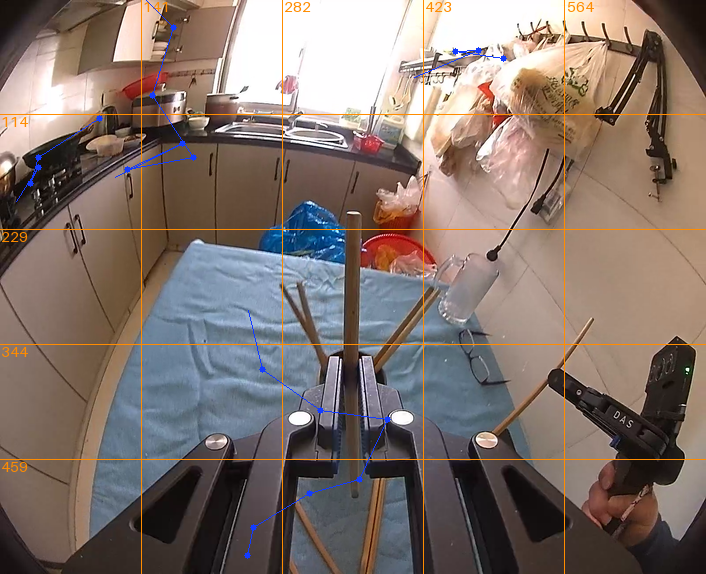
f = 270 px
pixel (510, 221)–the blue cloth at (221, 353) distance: 798 millimeters
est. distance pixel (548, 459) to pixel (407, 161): 1505 millimeters
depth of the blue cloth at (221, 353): 382 millimeters
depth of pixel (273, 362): 402 millimeters
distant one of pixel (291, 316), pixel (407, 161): Pixel (407, 161)
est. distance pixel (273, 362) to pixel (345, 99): 1845 millimeters
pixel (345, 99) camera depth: 1531 millimeters
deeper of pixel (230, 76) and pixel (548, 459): Pixel (230, 76)
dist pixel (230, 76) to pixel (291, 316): 1890 millimeters
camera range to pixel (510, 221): 681 millimeters
